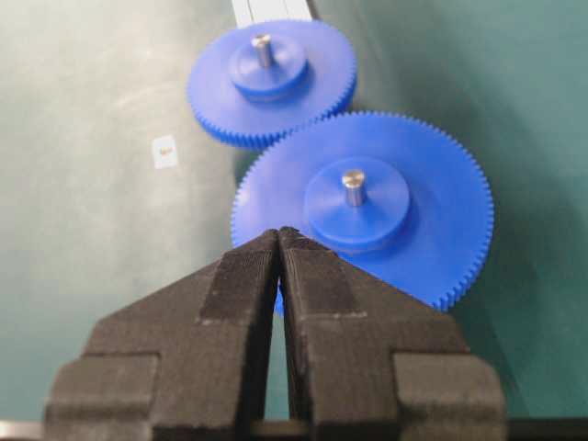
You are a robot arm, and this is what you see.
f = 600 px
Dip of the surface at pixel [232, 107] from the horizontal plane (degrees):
1
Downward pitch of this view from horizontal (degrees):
55
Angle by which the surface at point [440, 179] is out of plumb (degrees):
87
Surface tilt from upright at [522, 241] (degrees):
90
